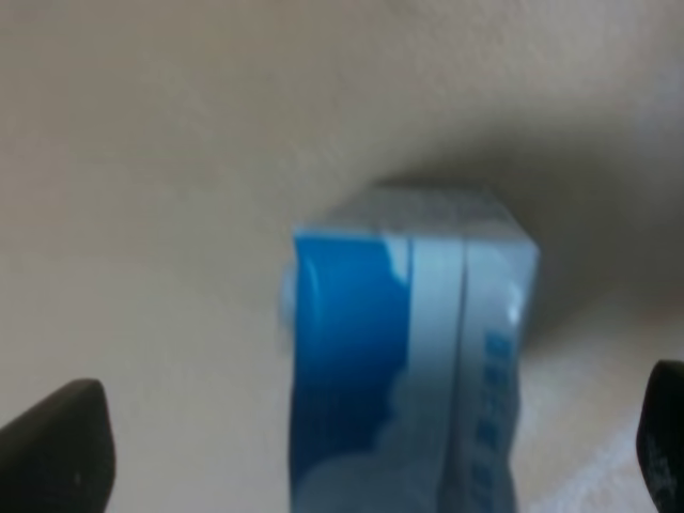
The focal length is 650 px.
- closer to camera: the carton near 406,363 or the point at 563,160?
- The carton near 406,363
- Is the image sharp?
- No, it's blurry
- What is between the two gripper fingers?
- A blue and white carton
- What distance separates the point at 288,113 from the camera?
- 205mm
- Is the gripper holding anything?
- No, the gripper is open and isn't touching anything.
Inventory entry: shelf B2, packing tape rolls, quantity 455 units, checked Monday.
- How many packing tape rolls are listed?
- The entry lists 455 units of packing tape rolls.
